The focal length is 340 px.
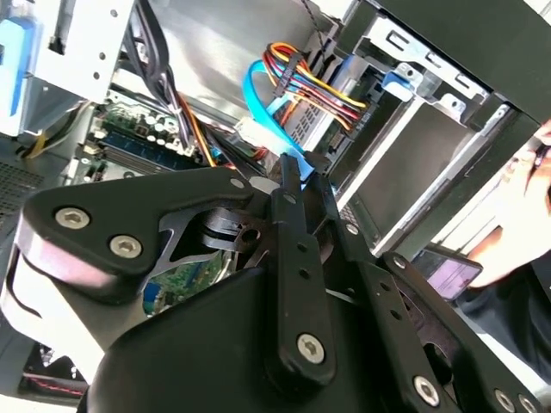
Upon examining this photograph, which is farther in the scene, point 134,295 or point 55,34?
point 55,34

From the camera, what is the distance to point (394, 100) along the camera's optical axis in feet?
0.652

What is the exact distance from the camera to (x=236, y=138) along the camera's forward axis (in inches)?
11.92

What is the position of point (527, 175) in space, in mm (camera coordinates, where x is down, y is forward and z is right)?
(-34, 396, 297)

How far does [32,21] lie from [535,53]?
24.0 centimetres

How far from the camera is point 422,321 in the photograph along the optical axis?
0.334 ft

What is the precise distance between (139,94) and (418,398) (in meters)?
0.330

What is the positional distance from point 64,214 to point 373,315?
2.86 inches

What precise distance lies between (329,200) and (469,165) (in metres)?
0.115

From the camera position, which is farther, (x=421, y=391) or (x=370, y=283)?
(x=370, y=283)

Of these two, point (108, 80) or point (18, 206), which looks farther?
point (18, 206)

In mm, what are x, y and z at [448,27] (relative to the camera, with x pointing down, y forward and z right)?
(-84, 159, 82)

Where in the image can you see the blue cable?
(260, 107)

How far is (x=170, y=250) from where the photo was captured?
0.095 m

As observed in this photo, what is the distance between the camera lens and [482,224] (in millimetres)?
475

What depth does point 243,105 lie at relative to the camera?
0.344 metres

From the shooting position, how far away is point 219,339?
6.5 centimetres

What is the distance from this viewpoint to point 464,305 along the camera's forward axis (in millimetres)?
644
